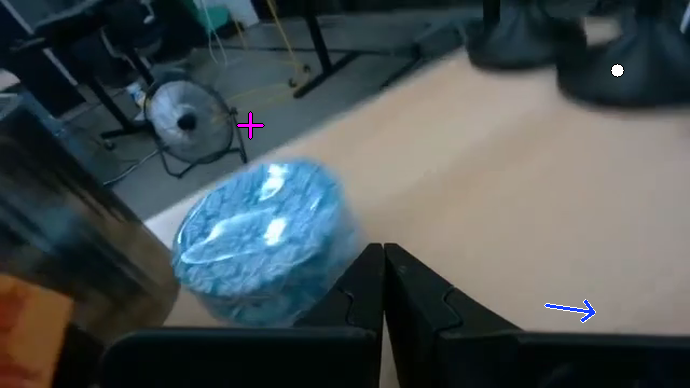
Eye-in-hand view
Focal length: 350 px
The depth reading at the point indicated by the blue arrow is 0.1 metres.
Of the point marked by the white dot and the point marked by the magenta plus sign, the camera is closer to the point marked by the white dot.
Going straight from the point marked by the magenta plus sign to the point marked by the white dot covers 2.5 metres.
